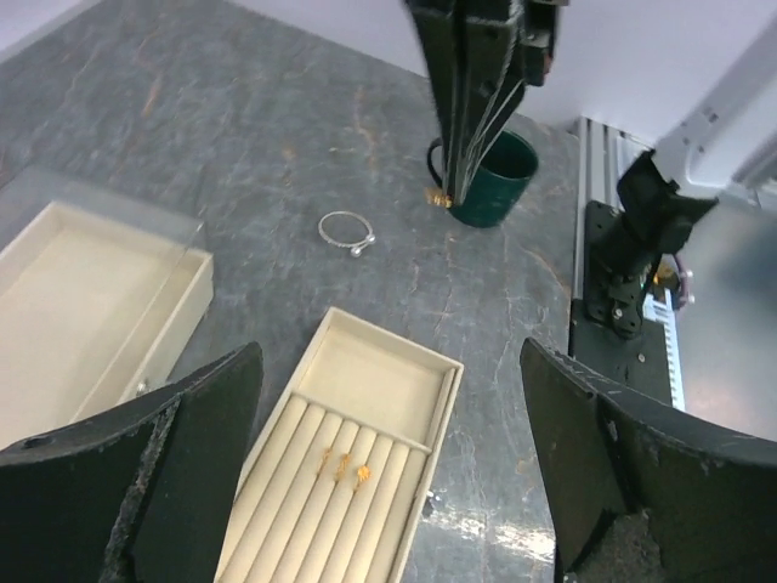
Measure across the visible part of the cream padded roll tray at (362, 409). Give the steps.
Actual size ≈ 13.4 cm
Edge pixels: (258, 439), (427, 491)
Size in pixels = √((427 − 258)² + (491 − 439)²) = 177 px
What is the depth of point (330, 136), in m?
0.60
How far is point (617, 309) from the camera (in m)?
0.54
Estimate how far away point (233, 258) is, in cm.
46.8
